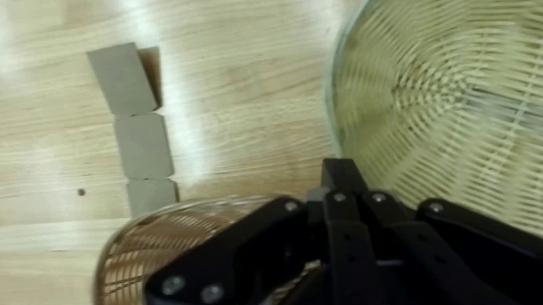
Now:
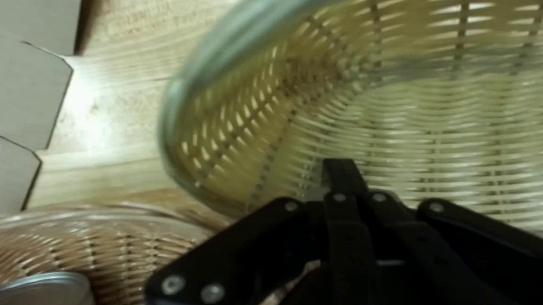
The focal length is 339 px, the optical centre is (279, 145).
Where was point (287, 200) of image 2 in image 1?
on the gripper
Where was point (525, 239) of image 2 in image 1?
on the gripper
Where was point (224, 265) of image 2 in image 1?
on the gripper
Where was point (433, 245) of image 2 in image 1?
on the gripper
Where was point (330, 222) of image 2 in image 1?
on the gripper
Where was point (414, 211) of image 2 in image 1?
on the gripper
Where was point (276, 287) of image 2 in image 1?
on the gripper
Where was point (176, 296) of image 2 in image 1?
on the gripper
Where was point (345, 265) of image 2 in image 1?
on the gripper
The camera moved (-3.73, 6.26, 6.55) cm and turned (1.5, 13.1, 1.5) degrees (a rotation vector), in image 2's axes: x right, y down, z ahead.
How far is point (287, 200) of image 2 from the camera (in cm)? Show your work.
Same point in image 1: it moves with the camera, so can't triangulate
Estimated depth ≈ 12.1 cm
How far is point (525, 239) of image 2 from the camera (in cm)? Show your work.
Same point in image 1: it moves with the camera, so can't triangulate
Estimated depth ≈ 10.3 cm
